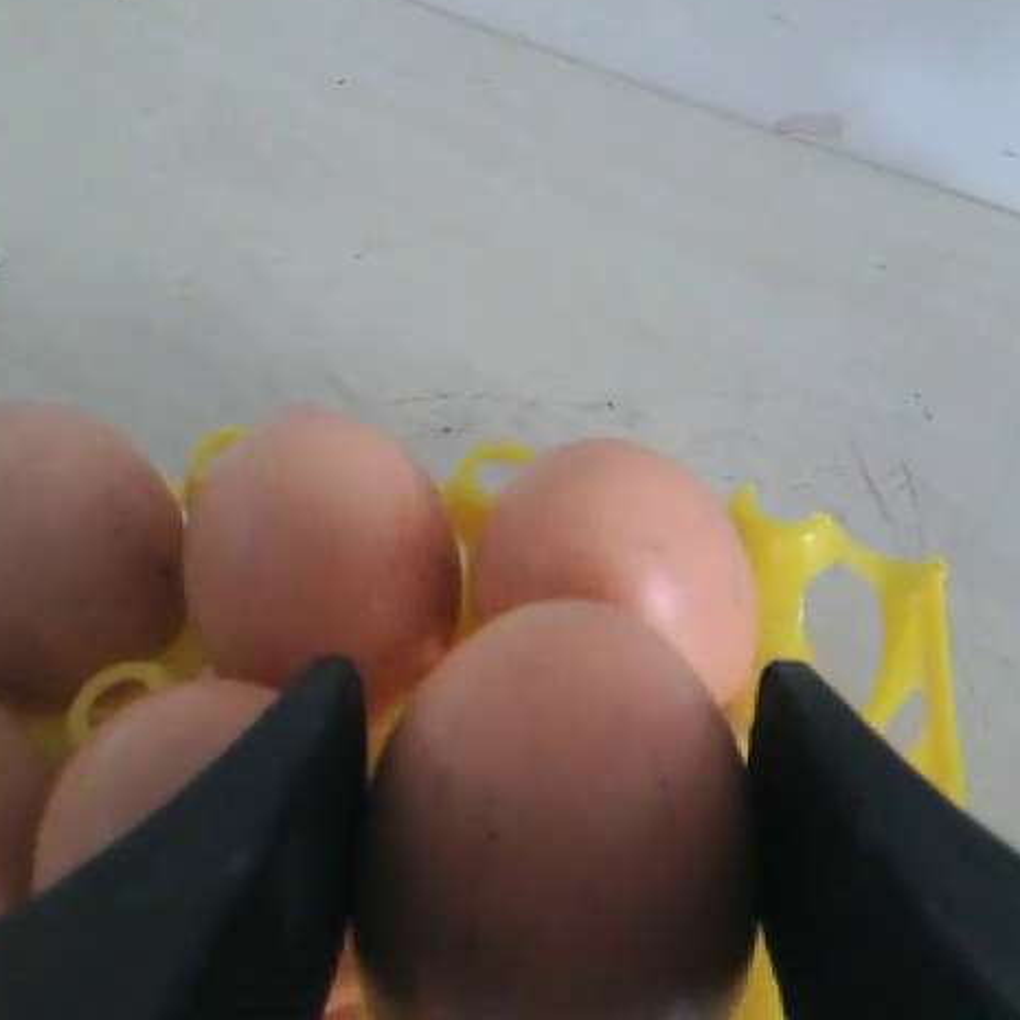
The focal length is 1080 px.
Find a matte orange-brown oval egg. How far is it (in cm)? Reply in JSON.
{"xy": [319, 542], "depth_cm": 15.4}
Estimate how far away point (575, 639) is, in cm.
10.9
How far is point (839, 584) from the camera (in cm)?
22.3
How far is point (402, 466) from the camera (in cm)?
16.7
